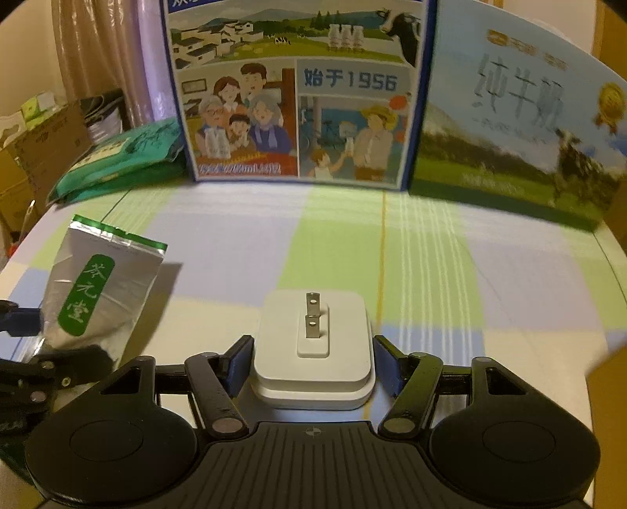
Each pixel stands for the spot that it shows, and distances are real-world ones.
1. How far from the spot at pixel 453,314 is the spot at pixel 106,340?
22.0 cm
2. If I'm looking through this camera, how far away is the spot at pixel 492,216?
25.5 cm
3. Is the spot at pixel 106,340 more in the foreground than the spot at pixel 369,199? Write 1 for yes and 0 for no.
1
4. Nearer to camera: the spot at pixel 427,381, or the spot at pixel 156,415?
the spot at pixel 156,415
5. How far away does the spot at pixel 298,221 sit from the point where this was shot?
24.6 cm
6. Depth estimate for the spot at pixel 453,314, please.
18.3 cm
